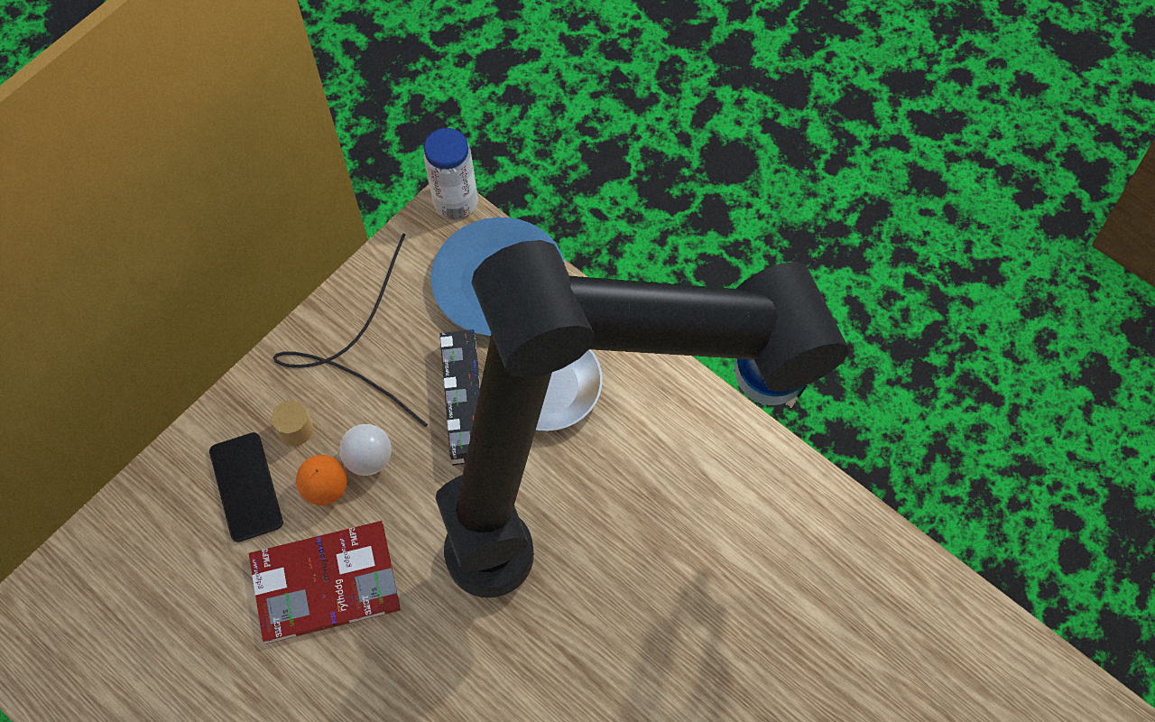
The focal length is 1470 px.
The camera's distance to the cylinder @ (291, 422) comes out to 2.0 meters.
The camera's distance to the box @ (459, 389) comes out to 2.0 meters.
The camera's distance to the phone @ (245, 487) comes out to 2.0 meters.
